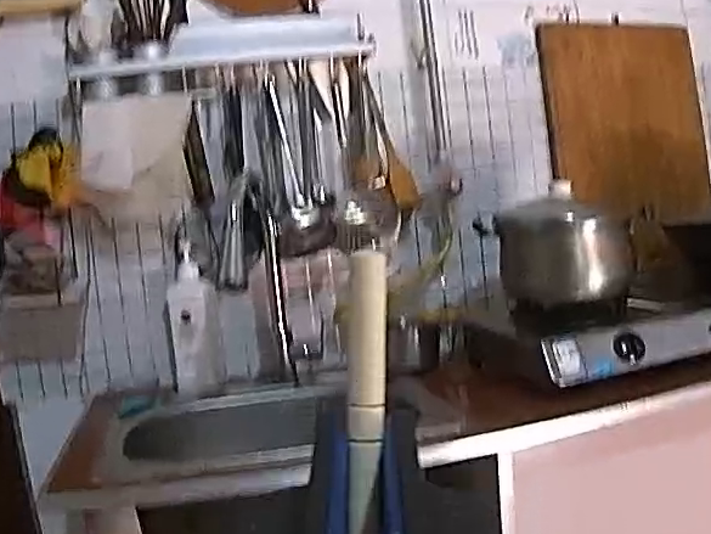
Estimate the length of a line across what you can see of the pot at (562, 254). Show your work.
True size ≈ 22.2 cm
Opposite edges: (500, 254), (627, 234)
Size in pixels = √((627 - 500)² + (254 - 234)²) = 129 px
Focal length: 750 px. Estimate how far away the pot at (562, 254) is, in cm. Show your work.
Depth = focal length × true size / size in pixels = 750 × 22.2 / 129 = 129.1 cm
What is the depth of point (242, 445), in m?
1.016
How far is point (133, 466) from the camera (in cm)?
94.5
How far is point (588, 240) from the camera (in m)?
1.195
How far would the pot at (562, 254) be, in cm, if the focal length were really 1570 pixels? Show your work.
Depth = focal length × true size / size in pixels = 1570 × 22.2 / 129 = 270.2 cm
